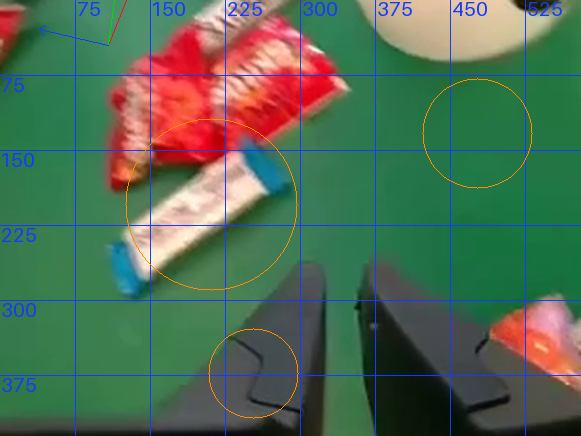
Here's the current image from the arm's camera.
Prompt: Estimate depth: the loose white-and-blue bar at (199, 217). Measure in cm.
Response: 29.8 cm

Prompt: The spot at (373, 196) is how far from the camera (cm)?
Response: 28.5 cm

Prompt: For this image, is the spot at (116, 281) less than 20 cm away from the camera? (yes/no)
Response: no

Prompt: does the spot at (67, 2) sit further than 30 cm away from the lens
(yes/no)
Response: yes

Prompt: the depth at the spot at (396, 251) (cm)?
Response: 27.1 cm

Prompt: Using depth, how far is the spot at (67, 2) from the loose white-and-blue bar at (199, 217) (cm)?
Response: 22.3 cm

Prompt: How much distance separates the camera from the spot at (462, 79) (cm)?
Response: 29.6 cm

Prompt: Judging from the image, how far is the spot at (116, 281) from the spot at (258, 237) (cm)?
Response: 7.6 cm

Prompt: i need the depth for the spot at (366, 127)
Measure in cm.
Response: 30.2 cm

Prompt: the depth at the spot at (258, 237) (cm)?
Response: 29.5 cm

